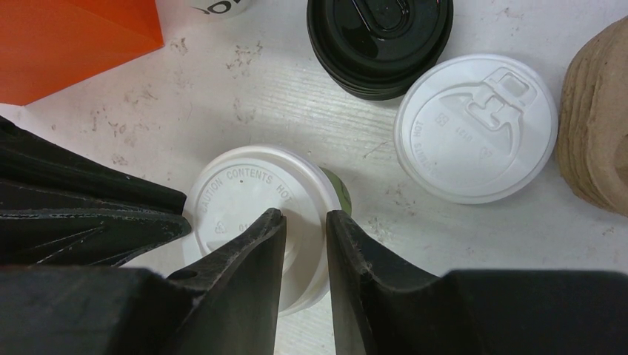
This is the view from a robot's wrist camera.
Give the depth of the spot at 281,265 relative to the camera. Measure in inches. Leave out the unit. Answer: 5.5
Give the depth of the spot at 43,41 relative to the camera. Measure in inches. Leave out the unit. Answer: 10.2
Give the depth of the spot at 578,154 relative to the camera. Measure in inches. Leave out the unit. Answer: 6.2
Give the depth of the spot at 515,237 relative to the camera. Measure in inches. Leave out the unit. Answer: 8.9
Give the depth of the spot at 170,112 relative to the camera. Measure in inches. Leave out the unit. Answer: 12.1
Give the depth of the spot at 311,132 relative to the camera. Measure in inches. Leave out the unit. Answer: 10.5
what is distance of the spot at 54,107 to the camera
Measure in inches. Leave out the unit. Answer: 14.0
